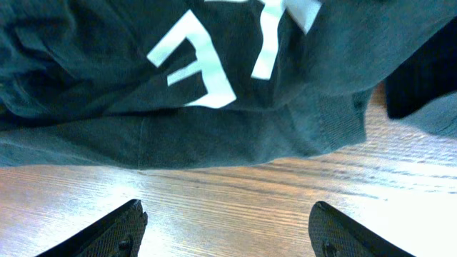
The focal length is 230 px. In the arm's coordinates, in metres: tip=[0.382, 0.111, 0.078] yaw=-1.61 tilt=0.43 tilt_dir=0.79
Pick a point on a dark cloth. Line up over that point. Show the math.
Dark cloth: pixel (97, 113)
Where the gripper would land: (259, 165)
Error right in the image ≈ -0.130 m
Error up in the image ≈ 0.032 m
Image right, in the arm's axes = (cos(yaw), sin(yaw)) = (cos(-1.61), sin(-1.61)) = (-0.039, -0.999)
Image up, in the arm's axes = (-sin(yaw), cos(yaw)) = (0.999, -0.039)
Move = error right * image right + error up * image up = -0.130 * (-0.039, -0.999) + 0.032 * (0.999, -0.039) = (0.037, 0.129) m
Target = tip + move = (0.382, 0.111) + (0.037, 0.129) = (0.419, 0.240) m
Length of the move = sqrt(0.037^2 + 0.129^2) = 0.134 m
Already lined up (within 0.02 m)? 0.134 >= 0.02, so no
